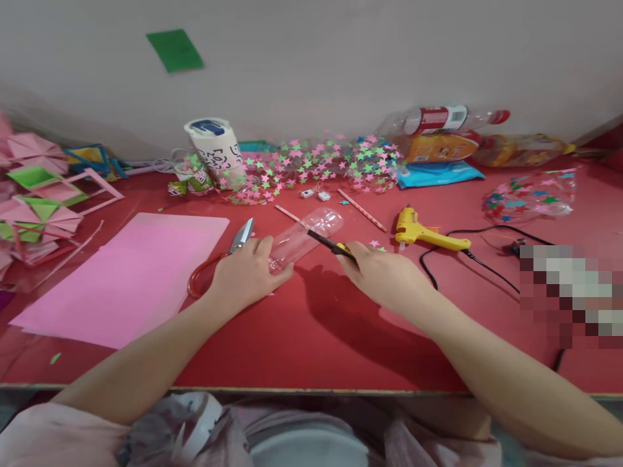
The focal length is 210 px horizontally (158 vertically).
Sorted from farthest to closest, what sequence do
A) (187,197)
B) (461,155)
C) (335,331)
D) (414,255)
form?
(461,155), (187,197), (414,255), (335,331)

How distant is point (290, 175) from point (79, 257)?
1.629 feet

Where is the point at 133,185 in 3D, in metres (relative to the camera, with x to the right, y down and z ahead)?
(-0.483, -0.170, 0.502)

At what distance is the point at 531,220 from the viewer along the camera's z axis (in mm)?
441

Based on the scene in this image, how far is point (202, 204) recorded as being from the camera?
0.453 m

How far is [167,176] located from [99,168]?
0.142 metres

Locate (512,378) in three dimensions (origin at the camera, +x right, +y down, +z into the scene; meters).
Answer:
(0.177, 0.171, 0.207)

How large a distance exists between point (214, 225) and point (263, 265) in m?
0.209

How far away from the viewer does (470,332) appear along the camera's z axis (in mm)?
210

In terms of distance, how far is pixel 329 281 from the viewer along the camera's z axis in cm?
33.1

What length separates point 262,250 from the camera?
0.279 meters

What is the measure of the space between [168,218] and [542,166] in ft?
2.980

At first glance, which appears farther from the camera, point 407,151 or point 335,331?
point 407,151

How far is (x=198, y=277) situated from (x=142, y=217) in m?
0.259

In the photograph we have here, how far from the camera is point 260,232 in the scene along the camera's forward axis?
0.399 meters

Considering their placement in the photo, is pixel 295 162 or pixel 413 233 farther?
pixel 295 162

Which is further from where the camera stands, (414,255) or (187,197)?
(187,197)

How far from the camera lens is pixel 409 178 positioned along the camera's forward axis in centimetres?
50.9

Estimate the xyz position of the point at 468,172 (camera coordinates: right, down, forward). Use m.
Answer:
(0.362, -0.188, 0.525)

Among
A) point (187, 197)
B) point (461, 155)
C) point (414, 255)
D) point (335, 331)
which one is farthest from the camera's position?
point (461, 155)

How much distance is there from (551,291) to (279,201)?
1.666ft

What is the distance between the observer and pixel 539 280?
1.225ft

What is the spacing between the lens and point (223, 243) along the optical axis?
374 millimetres
